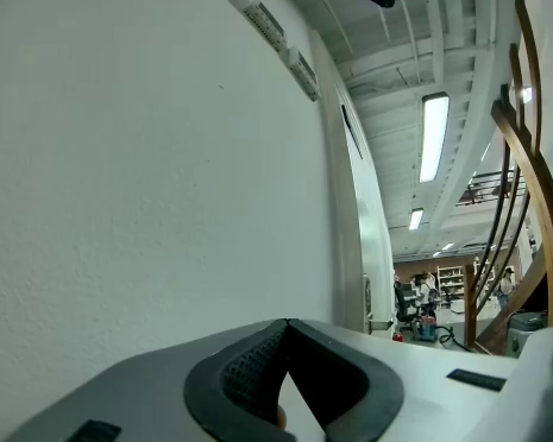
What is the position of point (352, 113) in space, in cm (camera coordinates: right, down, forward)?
(45.5, -66.8, 96.9)

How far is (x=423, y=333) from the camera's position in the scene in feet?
8.554

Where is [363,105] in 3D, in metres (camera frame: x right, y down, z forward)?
(0.671, -0.932, 1.213)

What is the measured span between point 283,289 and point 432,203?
13.153ft

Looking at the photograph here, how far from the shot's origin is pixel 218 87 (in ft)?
0.369

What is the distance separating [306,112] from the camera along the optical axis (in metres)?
0.259

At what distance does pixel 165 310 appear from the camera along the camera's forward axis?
0.065 m

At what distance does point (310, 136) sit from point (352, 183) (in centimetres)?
11.3

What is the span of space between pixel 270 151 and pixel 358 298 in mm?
234

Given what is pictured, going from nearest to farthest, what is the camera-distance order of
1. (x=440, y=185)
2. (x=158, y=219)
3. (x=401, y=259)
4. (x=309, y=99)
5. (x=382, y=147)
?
(x=158, y=219) → (x=309, y=99) → (x=382, y=147) → (x=440, y=185) → (x=401, y=259)

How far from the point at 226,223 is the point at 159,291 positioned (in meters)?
0.051

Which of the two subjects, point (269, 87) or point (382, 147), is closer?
point (269, 87)

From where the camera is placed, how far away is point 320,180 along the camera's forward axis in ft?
0.826

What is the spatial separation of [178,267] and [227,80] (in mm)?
141

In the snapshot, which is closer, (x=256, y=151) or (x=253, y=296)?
(x=253, y=296)

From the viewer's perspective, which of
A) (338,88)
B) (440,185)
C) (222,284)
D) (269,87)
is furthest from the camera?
(440,185)

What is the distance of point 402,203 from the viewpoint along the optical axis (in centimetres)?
296.2

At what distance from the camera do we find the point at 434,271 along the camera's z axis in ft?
12.941

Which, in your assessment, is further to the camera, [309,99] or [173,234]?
[309,99]

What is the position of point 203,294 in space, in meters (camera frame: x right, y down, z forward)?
(-0.036, 0.035, 0.081)

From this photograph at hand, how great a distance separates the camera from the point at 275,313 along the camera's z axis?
12.2cm

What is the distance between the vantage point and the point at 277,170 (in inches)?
6.27
